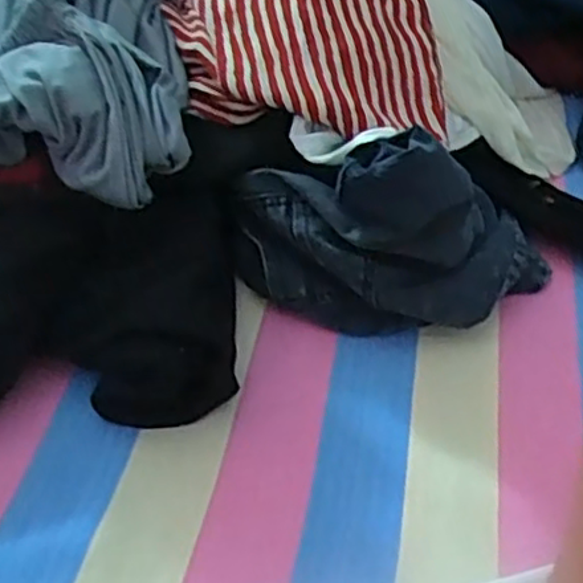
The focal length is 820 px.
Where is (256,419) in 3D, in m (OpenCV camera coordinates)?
(-0.022, 0.081, 0.523)

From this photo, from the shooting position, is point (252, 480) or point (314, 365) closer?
point (252, 480)

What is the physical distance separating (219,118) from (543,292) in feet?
0.89

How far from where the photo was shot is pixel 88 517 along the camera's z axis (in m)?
0.47

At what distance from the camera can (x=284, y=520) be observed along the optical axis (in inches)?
19.20

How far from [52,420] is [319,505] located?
0.552ft

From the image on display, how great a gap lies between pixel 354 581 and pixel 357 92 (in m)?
0.31

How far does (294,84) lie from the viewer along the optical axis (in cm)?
56.1

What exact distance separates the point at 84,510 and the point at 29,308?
132 mm

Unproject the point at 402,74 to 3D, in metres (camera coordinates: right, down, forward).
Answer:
(0.079, -0.155, 0.585)

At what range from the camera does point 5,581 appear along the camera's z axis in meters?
0.43

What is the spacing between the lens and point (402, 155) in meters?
0.49

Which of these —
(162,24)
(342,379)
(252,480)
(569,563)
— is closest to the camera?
(569,563)

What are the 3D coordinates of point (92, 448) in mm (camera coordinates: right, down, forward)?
(-120, 95, 493)

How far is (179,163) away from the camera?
21.16 inches

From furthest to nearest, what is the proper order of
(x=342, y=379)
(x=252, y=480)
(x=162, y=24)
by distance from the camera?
(x=162, y=24) → (x=342, y=379) → (x=252, y=480)

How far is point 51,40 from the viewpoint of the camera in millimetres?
543

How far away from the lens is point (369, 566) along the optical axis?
0.46 meters

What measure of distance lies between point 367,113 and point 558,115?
0.995 ft

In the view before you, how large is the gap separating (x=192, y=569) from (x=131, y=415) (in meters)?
0.10

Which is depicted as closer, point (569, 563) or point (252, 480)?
point (569, 563)

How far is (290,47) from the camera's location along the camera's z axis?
0.57 metres

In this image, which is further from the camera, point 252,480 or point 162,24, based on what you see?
point 162,24
